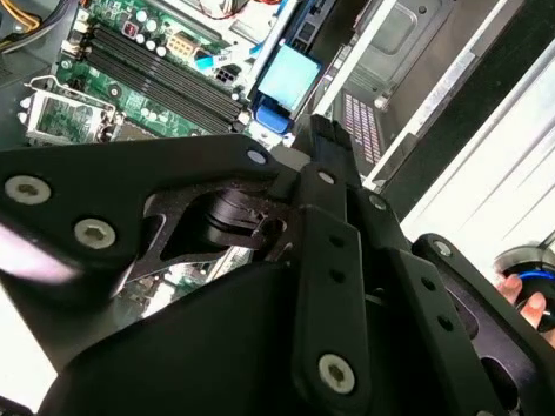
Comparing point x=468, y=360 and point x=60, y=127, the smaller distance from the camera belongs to point x=468, y=360.
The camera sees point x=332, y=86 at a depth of 22.6 cm.
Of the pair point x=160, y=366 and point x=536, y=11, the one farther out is point x=536, y=11.
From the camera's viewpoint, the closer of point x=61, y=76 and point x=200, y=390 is point x=200, y=390.
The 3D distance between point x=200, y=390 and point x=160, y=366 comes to 0.6 cm.
